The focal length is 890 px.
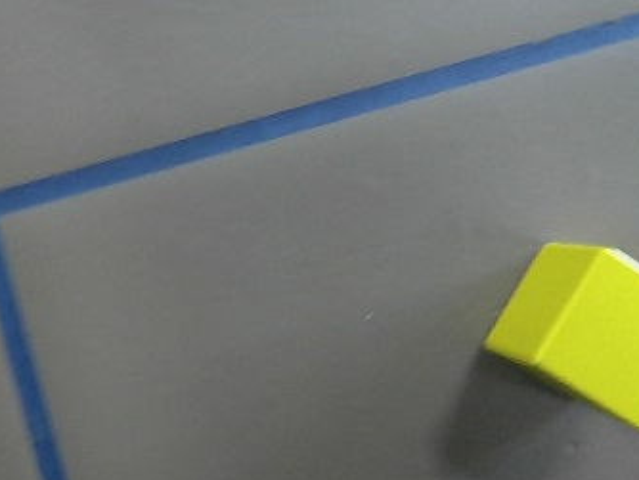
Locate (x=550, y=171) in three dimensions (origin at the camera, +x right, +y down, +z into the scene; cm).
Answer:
(9.3, -2.8, 37.9)

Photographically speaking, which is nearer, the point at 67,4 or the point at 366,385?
the point at 67,4

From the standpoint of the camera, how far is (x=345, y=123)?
1.188ft

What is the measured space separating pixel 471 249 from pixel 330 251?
58 millimetres

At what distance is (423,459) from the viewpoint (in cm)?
37.1

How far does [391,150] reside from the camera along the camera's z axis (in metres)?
0.366

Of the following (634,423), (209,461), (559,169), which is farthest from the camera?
(559,169)

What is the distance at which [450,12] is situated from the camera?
0.369 m

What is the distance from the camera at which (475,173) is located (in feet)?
1.222

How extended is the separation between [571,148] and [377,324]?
0.107 meters

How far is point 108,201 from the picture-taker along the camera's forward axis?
1.131 feet

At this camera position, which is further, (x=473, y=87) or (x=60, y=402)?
(x=473, y=87)

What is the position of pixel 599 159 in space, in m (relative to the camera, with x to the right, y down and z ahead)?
(0.114, -0.033, 0.382)

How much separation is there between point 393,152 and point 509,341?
0.087 metres

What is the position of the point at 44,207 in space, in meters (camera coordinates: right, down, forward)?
(-0.108, -0.013, 0.340)

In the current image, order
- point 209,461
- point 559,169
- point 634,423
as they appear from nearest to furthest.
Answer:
point 634,423, point 209,461, point 559,169

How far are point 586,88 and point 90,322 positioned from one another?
22.3cm

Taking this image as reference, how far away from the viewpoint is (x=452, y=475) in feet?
1.224

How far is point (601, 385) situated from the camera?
12.98 inches

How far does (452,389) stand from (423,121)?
109 millimetres

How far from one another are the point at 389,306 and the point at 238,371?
0.067 m

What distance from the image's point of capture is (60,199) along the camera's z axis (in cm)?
34.1
